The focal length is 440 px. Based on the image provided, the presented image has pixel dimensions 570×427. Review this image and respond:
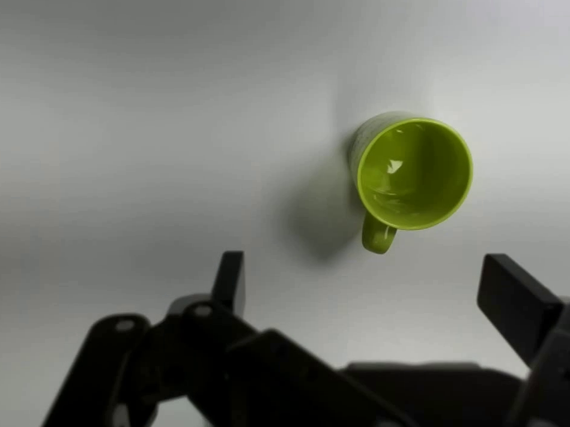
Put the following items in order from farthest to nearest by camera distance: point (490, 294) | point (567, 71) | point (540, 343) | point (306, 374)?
point (567, 71) → point (490, 294) → point (540, 343) → point (306, 374)

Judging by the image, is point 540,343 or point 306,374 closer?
point 306,374

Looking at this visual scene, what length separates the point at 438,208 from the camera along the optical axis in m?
0.361

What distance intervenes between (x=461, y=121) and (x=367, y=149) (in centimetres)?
13.0

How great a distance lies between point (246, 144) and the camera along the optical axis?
16.77 inches

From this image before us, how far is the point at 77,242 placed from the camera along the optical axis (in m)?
0.468

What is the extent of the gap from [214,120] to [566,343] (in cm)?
36.8

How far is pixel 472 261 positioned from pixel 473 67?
189mm

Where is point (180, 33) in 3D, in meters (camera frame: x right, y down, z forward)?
(-0.094, -0.163, 0.398)

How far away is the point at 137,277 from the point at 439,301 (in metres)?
0.325

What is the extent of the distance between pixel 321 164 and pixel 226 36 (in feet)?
0.478

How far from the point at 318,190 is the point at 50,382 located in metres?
0.399

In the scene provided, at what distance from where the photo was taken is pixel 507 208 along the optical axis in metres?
0.430

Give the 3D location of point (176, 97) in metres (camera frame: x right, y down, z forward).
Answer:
(-0.103, -0.110, 0.416)

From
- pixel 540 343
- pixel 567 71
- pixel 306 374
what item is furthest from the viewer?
pixel 567 71

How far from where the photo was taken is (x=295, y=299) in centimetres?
47.5

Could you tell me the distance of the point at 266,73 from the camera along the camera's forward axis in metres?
0.404

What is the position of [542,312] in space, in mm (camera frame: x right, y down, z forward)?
(73, 28, 125)

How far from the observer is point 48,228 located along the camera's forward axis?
46.4 cm

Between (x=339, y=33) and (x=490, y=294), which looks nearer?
(x=490, y=294)

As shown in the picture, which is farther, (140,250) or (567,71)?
(140,250)

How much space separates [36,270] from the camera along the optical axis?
48.2cm

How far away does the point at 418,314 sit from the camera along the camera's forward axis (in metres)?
0.471
